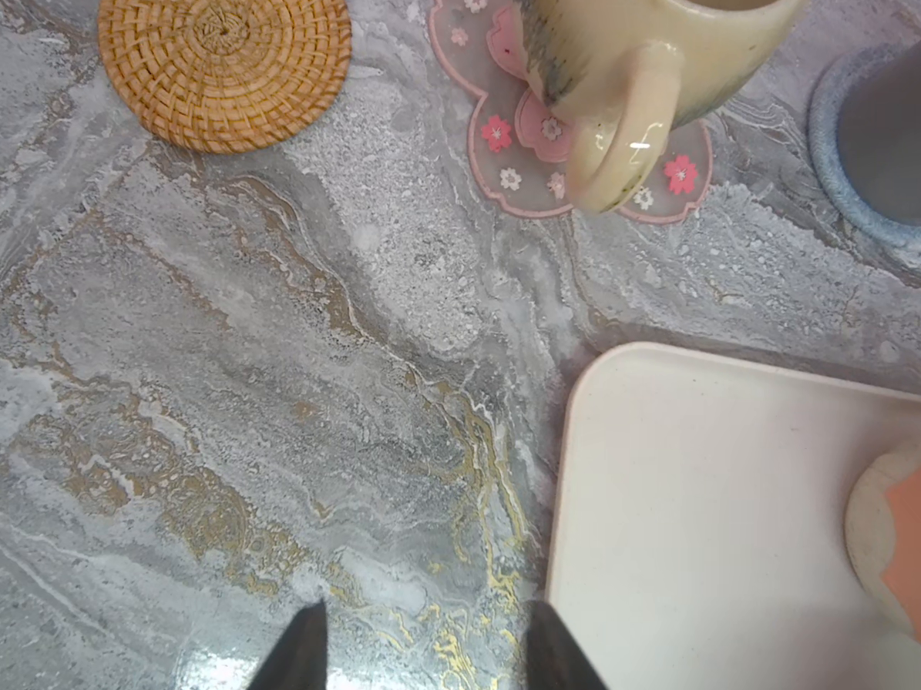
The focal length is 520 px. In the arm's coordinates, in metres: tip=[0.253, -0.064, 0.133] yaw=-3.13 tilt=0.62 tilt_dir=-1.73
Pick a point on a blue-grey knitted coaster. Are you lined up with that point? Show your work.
Blue-grey knitted coaster: pixel (838, 182)
Going straight down, the gripper lands at: (384, 513)
Error right in the image ≈ 0.223 m
Error up in the image ≈ 0.144 m
Image right, in the arm's axes = (cos(yaw), sin(yaw)) = (cos(-3.13), sin(-3.13)) = (-1.000, -0.012)
Image up, in the arm's axes = (-sin(yaw), cos(yaw)) = (0.012, -1.000)
Move = error right * image right + error up * image up = 0.223 * (-1.000, -0.012) + 0.144 * (0.012, -1.000) = (-0.221, -0.147) m
New position = tip + move = (0.253, -0.064) + (-0.221, -0.147) = (0.032, -0.211) m
Length of the move = sqrt((-0.221)^2 + (-0.147)^2) = 0.265 m
Lined up (within 0.02 m)? 0.265 >= 0.02, so no
